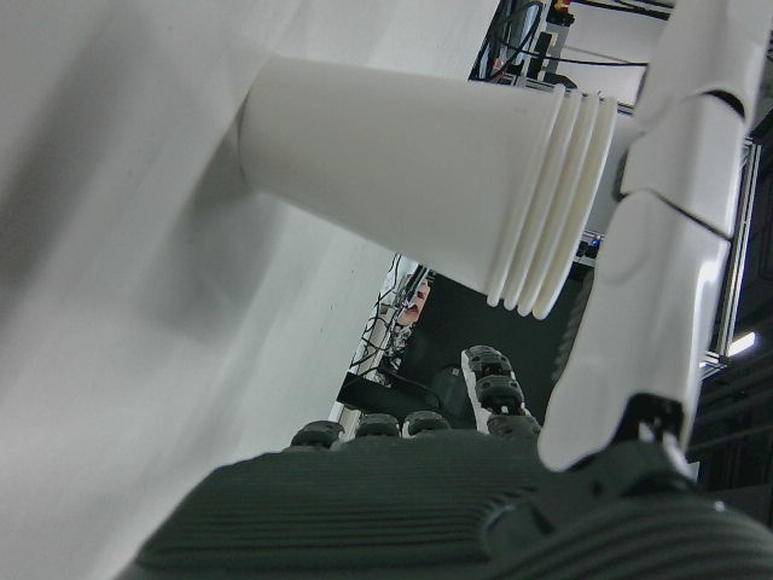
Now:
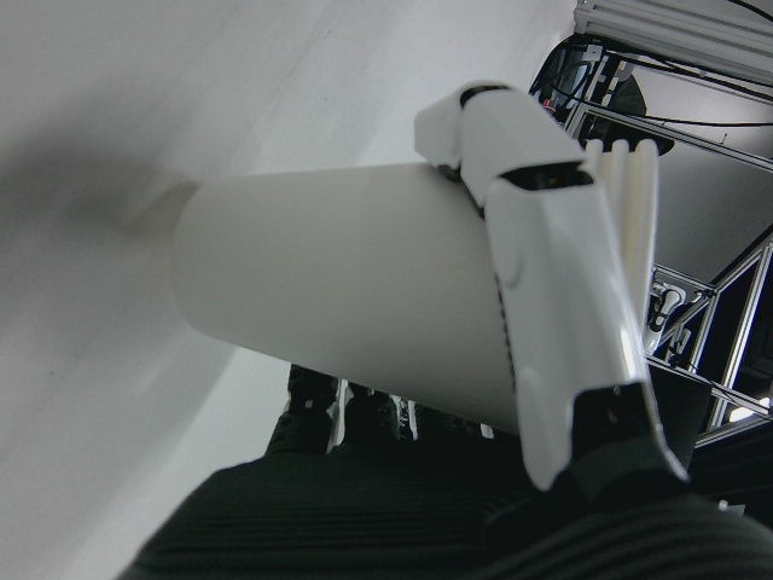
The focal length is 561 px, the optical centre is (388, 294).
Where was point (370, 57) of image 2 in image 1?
out of view
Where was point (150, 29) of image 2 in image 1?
out of view
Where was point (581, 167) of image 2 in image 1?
on the gripper
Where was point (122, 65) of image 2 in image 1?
out of view
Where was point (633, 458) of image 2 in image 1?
on the gripper
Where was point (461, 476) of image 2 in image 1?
on the gripper
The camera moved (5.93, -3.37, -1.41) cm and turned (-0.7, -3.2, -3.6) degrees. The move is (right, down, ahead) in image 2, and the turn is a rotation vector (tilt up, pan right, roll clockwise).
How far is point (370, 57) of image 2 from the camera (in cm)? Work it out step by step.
Same point in image 1: out of view, so can't triangulate
Depth ≈ 30.0 cm
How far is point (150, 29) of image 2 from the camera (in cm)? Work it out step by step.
Same point in image 1: out of view, so can't triangulate
Depth ≈ 16.7 cm
